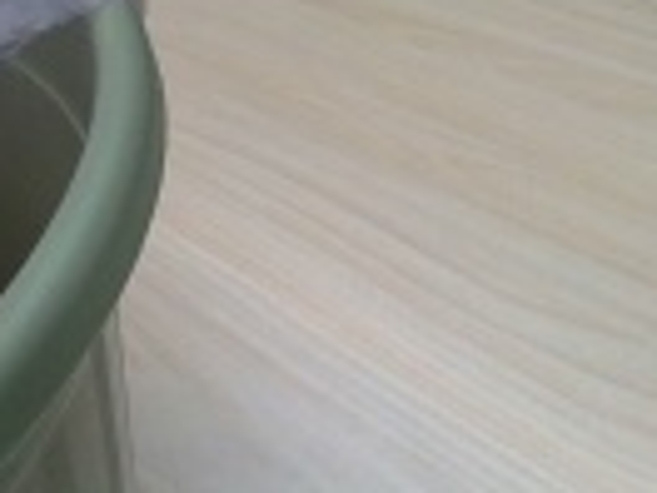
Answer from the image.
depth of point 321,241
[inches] The range from the camera to point 321,241 is 16.8 inches.
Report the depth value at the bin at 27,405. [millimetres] The distance between the lens and the bin at 27,405 is 115 millimetres.
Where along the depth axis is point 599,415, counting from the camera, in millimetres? The distance between the lens and point 599,415 is 361 millimetres.
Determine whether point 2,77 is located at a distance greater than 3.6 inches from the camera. yes
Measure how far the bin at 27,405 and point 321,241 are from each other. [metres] distance from the bin at 27,405 to point 321,241 is roughly 0.314 metres
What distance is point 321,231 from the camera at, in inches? From the viewpoint of this photo, point 321,231 is 17.0 inches away.
